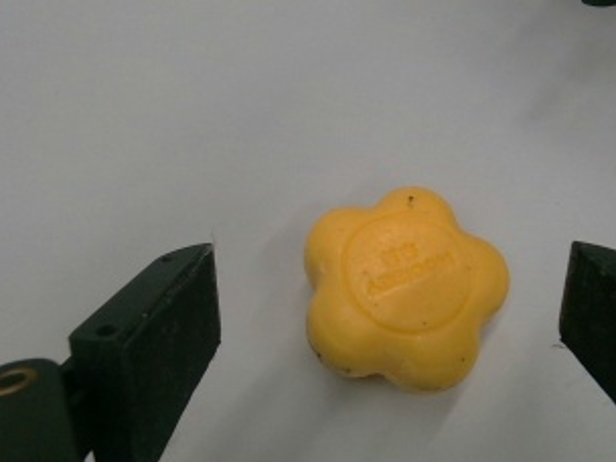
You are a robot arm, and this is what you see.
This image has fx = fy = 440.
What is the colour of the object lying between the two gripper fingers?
The object is yellow-orange.
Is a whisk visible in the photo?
No, it is not.
Does the yellow flower-shaped soap at pixel 406,288 fit in 3 cm of space side to side?
No.
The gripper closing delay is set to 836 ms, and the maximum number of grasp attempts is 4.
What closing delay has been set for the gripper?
The gripper closing delay is set to 836 ms.
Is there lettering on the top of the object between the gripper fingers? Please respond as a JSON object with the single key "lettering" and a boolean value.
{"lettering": true}
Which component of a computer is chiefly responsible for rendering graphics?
The graphics processing unit (GPU).
